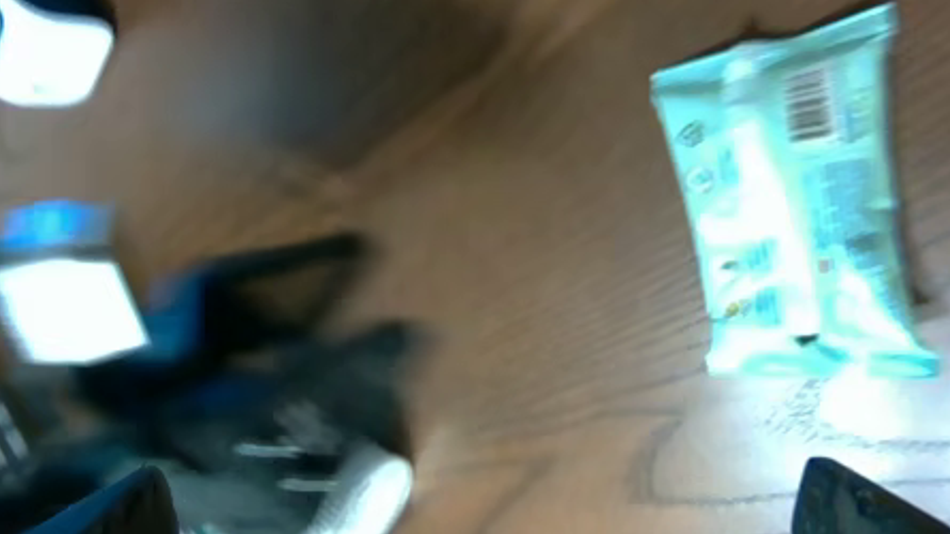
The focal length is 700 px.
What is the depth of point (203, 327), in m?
0.279
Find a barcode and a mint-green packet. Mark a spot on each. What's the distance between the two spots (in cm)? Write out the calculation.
Barcode: at (808, 82), depth ≈ 25.4 cm
Mint-green packet: at (769, 105), depth ≈ 26.1 cm
Offset in the image plane ≈ 1.4 cm
Depth offset = 26.1 - 25.4 = 0.7 cm
Total distance = sqrt(offset in the image plane^2 + depth offset^2) = sqrt(1.4^2 + 0.7^2) = 1.6 cm
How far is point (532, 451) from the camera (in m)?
0.396
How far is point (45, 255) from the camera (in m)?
0.209
